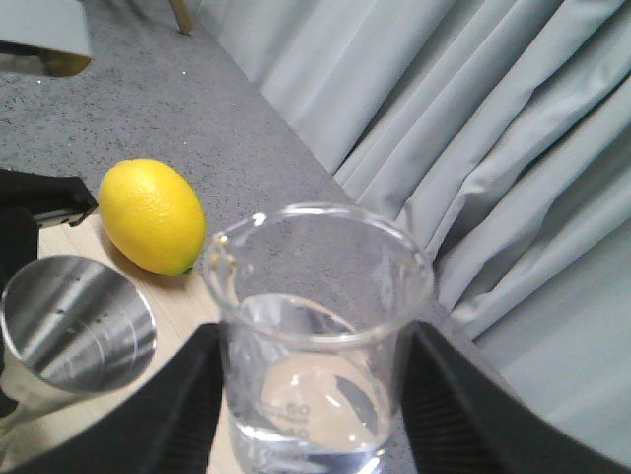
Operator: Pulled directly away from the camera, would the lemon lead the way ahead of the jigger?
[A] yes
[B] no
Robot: [A] yes
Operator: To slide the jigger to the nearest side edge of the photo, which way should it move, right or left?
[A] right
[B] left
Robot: [B] left
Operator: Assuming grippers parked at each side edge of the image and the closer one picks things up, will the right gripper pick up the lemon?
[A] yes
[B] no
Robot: [B] no
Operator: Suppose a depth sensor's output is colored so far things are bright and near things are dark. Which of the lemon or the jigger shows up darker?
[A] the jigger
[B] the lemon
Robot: [A] the jigger
